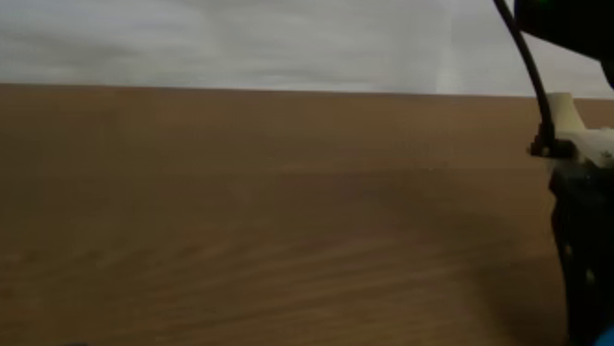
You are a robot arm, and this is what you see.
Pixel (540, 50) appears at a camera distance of 25.9 inches.
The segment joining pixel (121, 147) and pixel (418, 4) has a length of 12.8 inches.
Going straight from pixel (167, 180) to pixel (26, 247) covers 4.4 inches.
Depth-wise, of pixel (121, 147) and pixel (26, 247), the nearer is pixel (26, 247).
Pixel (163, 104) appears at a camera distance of 23.5 inches.
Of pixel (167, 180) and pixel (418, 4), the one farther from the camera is pixel (418, 4).
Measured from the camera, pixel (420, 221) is 17.9 inches away.
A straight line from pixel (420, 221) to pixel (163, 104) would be 11.2 inches long.
